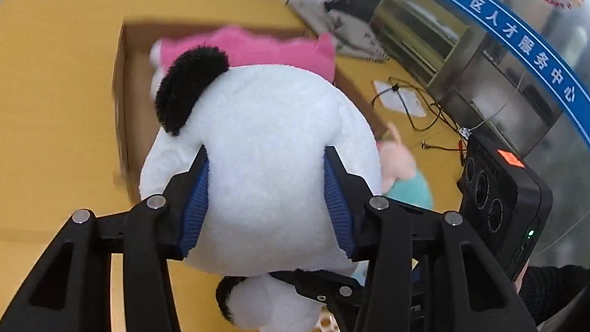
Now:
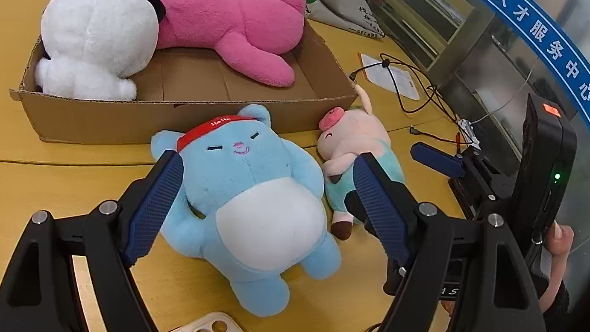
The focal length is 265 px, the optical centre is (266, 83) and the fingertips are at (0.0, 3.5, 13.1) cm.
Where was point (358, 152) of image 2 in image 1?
[393, 178]
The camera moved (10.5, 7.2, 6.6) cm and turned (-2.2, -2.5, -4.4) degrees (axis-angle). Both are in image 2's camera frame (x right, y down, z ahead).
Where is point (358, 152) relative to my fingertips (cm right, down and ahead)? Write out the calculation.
Same point in image 1: (393, 178)
Lens distortion: too large to triangulate
Depth by eye ≈ 30.8 cm
Right of the camera ≈ 11.5 cm
Down from the camera ≈ 8.6 cm
From the fingertips = (right, down, depth) - fingertips = (11.5, 8.6, 30.8) - (0.0, 3.5, 13.1) = (11.5, 5.1, 17.7) cm
If I closed now, would that point be between the fingertips? no
